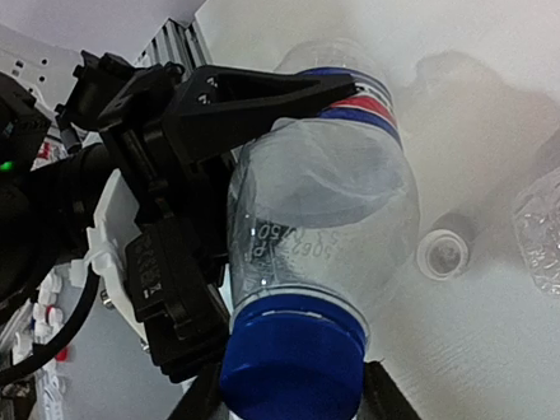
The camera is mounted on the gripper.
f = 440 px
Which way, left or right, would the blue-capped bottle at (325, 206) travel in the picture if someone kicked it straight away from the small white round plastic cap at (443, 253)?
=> left
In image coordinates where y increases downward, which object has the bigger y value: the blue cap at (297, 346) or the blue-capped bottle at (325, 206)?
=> the blue cap
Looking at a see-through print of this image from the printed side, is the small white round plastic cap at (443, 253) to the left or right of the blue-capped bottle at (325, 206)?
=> right
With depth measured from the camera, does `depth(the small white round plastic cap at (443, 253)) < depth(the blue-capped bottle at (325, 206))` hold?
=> no
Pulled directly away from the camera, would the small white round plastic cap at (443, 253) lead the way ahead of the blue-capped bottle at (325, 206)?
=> yes
